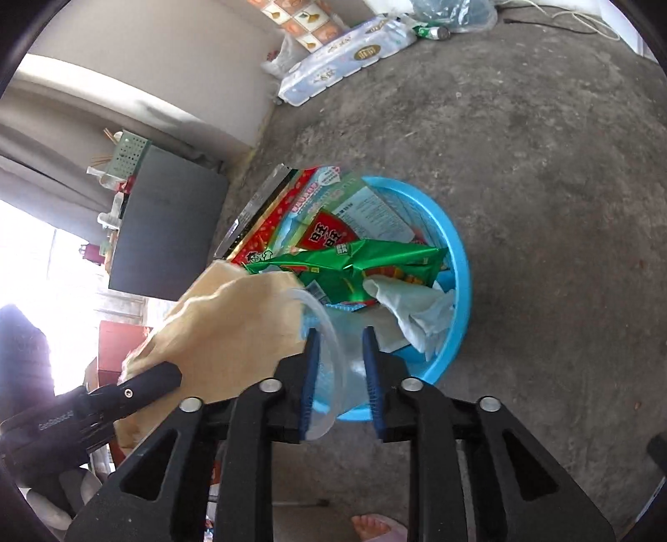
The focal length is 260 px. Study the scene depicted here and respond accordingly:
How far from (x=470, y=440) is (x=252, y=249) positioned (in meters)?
0.257

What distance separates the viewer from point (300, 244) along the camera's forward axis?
281 millimetres

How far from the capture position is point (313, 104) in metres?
0.738

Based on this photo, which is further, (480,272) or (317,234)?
(480,272)

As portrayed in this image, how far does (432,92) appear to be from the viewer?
1.538ft

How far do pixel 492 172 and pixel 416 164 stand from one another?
0.159 meters

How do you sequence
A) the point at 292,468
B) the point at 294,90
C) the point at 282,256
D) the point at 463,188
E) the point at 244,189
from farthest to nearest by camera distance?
1. the point at 244,189
2. the point at 294,90
3. the point at 292,468
4. the point at 463,188
5. the point at 282,256

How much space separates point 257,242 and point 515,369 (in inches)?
15.41

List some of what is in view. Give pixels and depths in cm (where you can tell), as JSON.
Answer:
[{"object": "clear plastic cup", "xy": [332, 375]}, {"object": "basket", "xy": [461, 267], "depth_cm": 18.4}, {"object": "beige paper", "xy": [234, 329]}, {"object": "grey cabinet", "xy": [167, 225], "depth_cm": 78.4}]

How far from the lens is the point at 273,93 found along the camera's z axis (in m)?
0.883

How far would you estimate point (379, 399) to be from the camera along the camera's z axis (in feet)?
0.246

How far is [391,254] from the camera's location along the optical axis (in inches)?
9.40

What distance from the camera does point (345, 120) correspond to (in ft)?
2.045

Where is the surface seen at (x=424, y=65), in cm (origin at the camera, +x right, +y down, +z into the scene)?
(22.8, -57.2, 49.7)

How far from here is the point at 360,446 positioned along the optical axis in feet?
1.358

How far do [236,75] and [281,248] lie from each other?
98.5 centimetres

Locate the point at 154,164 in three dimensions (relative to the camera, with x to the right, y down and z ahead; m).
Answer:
(-0.683, -0.406, 0.686)

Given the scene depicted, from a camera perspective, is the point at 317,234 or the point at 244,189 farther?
the point at 244,189
